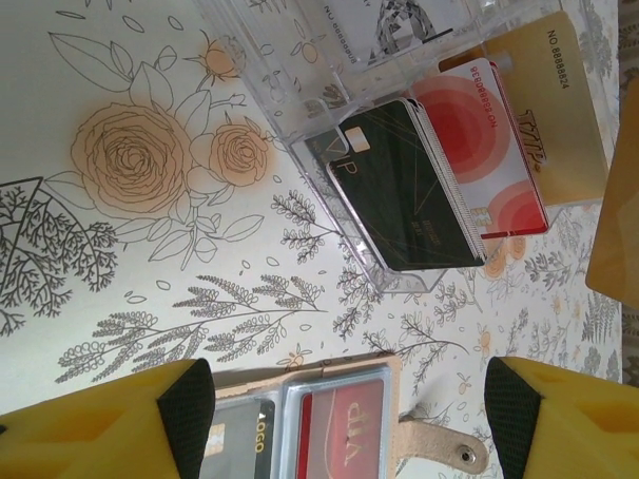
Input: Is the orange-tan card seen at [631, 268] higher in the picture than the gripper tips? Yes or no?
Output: yes
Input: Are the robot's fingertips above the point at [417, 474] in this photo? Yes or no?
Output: yes
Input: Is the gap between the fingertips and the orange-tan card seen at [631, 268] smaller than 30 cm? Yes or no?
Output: yes
